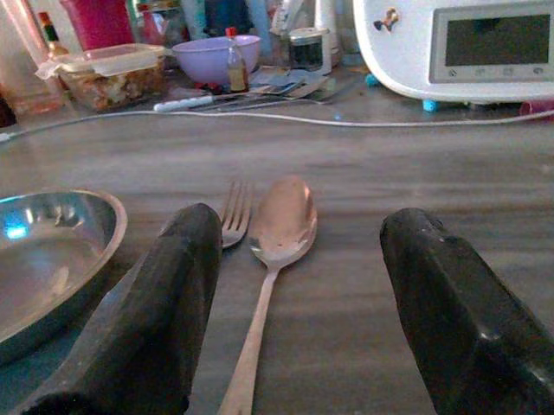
Find the distance between the spot at pixel (x=236, y=380) and the spot at pixel (x=447, y=138). In millimetres, please. Roughly is fine. Reply in plain English. Looks like 274 millimetres.
I want the one farther from the camera, the spot at pixel (x=99, y=278) or the spot at pixel (x=241, y=392). Reply in plain English. Looks like the spot at pixel (x=99, y=278).
Say how far the spot at pixel (x=232, y=188) is from the spot at pixel (x=241, y=392). In millimetres, please. Roughly is fine. Reply in plain English. That's roughly 158 millimetres.
